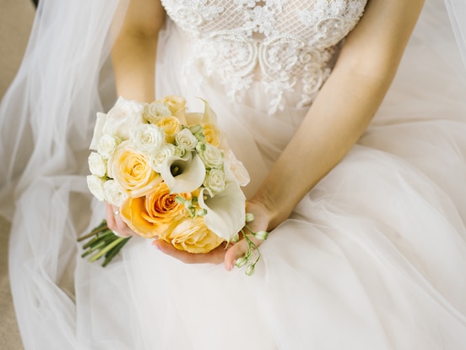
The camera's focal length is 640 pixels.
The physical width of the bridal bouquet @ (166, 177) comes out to 236mm.
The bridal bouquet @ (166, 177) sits 735mm from the camera.
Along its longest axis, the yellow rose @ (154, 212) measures 88mm.
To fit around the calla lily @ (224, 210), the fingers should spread 52mm.
